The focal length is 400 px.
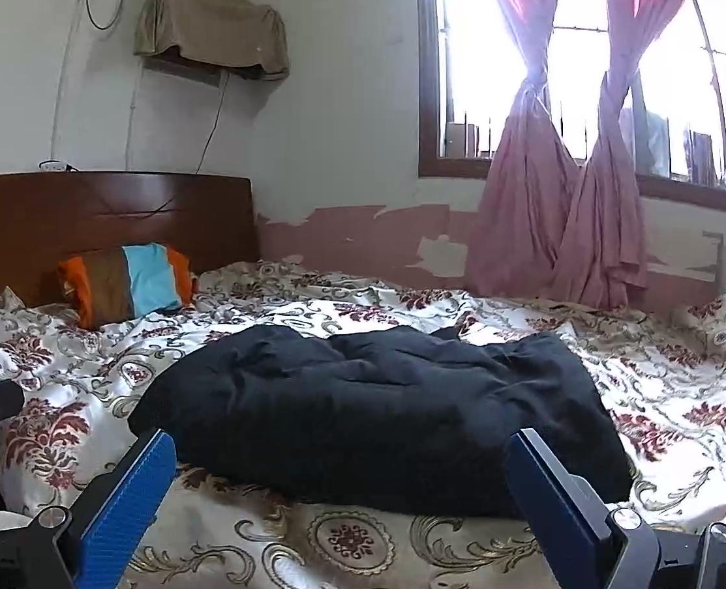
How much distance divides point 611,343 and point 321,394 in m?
0.920

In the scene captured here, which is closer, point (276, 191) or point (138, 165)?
point (138, 165)

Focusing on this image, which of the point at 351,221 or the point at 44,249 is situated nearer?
the point at 44,249

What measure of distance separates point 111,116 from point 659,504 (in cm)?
194.2

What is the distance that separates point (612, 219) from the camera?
1178mm

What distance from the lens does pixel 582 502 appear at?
7.5 centimetres

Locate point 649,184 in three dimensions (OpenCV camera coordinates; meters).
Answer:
(1.030, -0.411, 1.150)

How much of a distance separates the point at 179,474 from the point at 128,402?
0.212 m

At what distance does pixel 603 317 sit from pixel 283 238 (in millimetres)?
1473

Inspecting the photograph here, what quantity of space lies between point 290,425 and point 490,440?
7.39 inches

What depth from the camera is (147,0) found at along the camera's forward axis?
3.930ft

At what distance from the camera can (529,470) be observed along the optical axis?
0.096 meters

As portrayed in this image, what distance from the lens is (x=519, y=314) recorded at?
1185 millimetres

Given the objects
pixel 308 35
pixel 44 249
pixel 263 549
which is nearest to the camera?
pixel 263 549

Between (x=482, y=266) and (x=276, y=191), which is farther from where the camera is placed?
(x=276, y=191)

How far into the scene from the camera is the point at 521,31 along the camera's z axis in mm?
1229

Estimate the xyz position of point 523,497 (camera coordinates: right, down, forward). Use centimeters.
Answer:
(4.6, 5.5, 9.6)

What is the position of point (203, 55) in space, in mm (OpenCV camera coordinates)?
(-675, -1071, 1463)

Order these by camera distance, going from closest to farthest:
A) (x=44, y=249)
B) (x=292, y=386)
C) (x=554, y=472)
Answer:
(x=554, y=472) → (x=292, y=386) → (x=44, y=249)

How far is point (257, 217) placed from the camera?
203.6cm

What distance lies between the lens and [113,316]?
1061mm

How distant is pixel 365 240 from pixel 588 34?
131.7cm

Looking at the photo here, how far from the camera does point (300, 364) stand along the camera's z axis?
46.7cm
